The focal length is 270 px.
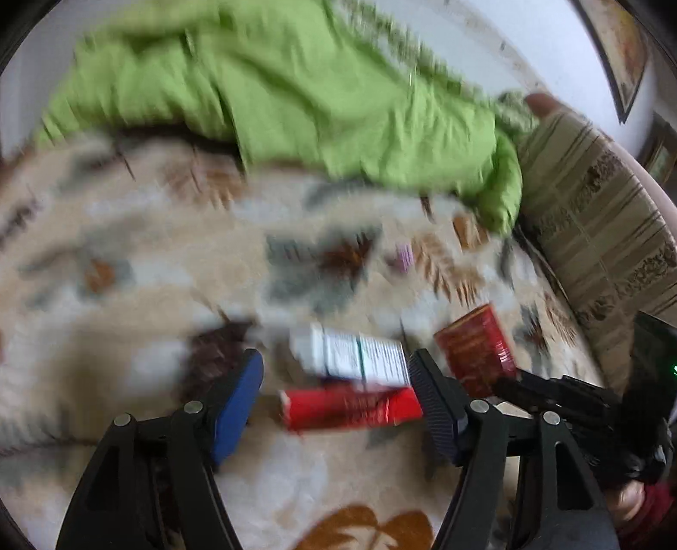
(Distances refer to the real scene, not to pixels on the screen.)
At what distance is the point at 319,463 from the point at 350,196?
34.6cm

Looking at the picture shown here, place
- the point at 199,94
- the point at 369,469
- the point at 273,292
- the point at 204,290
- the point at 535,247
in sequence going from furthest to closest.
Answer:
the point at 535,247
the point at 199,94
the point at 273,292
the point at 204,290
the point at 369,469

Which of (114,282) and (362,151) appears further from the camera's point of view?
(362,151)

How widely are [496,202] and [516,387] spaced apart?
0.517 m

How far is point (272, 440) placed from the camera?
5.62 inches

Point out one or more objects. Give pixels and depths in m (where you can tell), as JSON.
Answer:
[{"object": "red wrapper", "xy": [350, 408], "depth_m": 0.114}, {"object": "white printed carton", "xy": [354, 355], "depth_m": 0.172}, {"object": "striped cushion", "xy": [596, 230]}]

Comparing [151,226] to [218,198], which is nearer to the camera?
[151,226]

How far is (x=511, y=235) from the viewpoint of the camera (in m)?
0.597

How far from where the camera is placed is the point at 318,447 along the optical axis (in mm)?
151

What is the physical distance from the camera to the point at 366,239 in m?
0.325

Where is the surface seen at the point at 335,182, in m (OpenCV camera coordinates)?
(-0.005, -0.145, 0.401)

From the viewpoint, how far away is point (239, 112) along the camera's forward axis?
10.51 inches

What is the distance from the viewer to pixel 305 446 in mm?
148

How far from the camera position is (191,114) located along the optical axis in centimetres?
24.9

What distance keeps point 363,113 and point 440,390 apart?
1.365 ft

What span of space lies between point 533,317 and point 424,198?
0.317 meters

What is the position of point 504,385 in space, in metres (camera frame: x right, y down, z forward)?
(0.124, 0.081, 0.156)

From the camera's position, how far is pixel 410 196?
486 mm
